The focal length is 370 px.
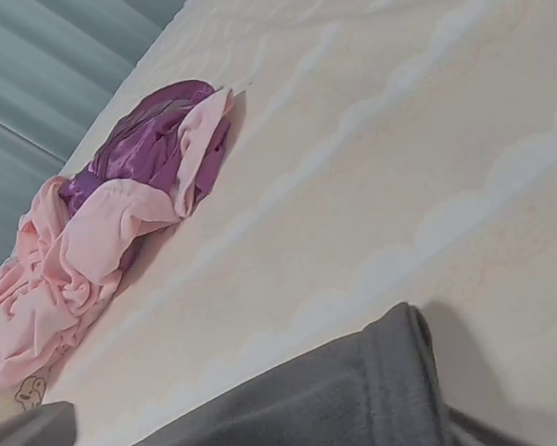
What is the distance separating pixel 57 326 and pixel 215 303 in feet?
0.588

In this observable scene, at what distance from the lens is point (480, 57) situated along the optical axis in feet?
0.445

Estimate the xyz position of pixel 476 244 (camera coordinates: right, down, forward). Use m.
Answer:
(0.060, 0.006, 0.108)

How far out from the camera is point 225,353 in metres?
0.161

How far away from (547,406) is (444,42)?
0.146m

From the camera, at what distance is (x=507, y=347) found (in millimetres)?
88

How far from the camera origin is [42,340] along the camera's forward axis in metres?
0.270

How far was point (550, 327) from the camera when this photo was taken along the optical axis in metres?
0.082

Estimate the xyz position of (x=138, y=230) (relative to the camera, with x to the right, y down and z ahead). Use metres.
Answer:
(-0.100, 0.006, 0.254)

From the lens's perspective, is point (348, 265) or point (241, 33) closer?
point (348, 265)

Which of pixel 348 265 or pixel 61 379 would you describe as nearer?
pixel 348 265

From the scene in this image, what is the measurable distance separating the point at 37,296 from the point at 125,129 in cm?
16.2

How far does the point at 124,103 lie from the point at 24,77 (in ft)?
3.117

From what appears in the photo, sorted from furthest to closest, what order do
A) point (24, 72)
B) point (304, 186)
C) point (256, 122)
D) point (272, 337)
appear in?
point (24, 72), point (256, 122), point (304, 186), point (272, 337)

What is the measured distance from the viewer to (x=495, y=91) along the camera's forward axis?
0.125 m

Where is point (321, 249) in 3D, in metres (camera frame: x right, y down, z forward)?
(0.018, 0.011, 0.152)

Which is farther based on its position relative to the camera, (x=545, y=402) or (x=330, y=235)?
(x=330, y=235)

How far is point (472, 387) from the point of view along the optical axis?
0.089 m

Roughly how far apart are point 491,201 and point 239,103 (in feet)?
0.705

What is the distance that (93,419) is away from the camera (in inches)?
8.46

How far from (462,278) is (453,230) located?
1.7 centimetres

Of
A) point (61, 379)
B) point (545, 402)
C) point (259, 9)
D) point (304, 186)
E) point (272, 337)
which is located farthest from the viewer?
point (259, 9)

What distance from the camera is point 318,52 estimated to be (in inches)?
9.10
